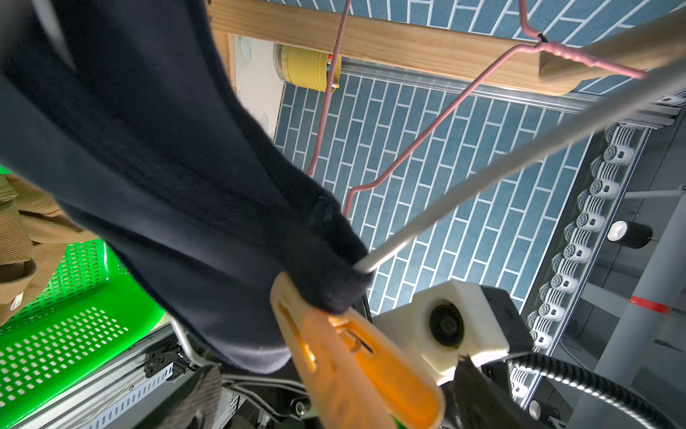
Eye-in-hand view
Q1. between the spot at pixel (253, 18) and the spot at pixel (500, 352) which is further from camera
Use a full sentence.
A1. Of the spot at pixel (253, 18) and the spot at pixel (500, 352), the one farther from the camera is the spot at pixel (253, 18).

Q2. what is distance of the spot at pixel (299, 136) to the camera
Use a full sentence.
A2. Seen from the camera, the spot at pixel (299, 136) lies at a depth of 797 millimetres.

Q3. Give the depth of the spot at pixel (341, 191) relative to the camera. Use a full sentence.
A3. The spot at pixel (341, 191) appears at a camera distance of 783 millimetres.

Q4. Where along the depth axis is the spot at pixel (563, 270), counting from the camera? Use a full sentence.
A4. Measured from the camera, the spot at pixel (563, 270) is 650 millimetres away.

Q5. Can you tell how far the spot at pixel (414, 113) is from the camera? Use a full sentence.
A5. By my estimate, the spot at pixel (414, 113) is 703 millimetres from the camera.

